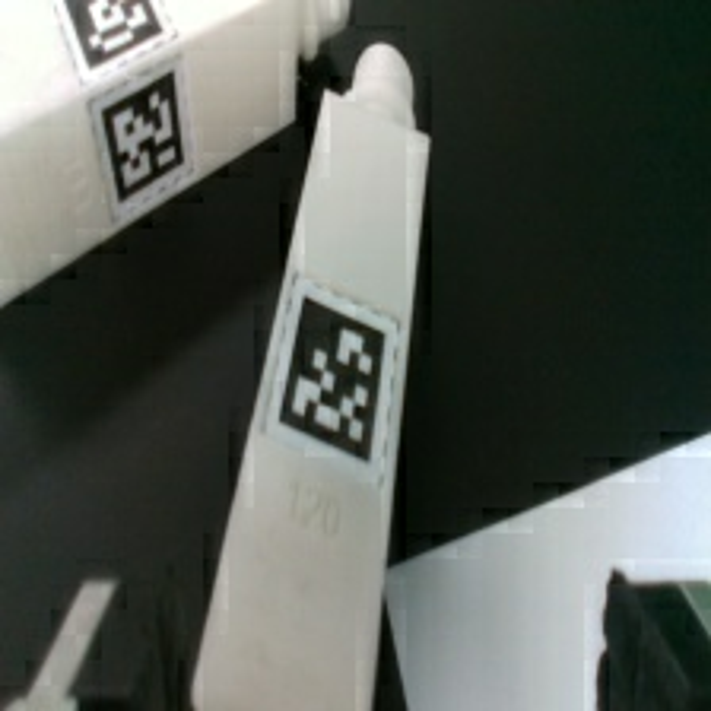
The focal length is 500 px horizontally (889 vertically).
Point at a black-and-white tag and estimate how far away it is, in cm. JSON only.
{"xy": [331, 395], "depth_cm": 10.8}
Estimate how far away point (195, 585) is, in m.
0.120
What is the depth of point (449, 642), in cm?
12.5
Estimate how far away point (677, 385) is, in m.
0.165
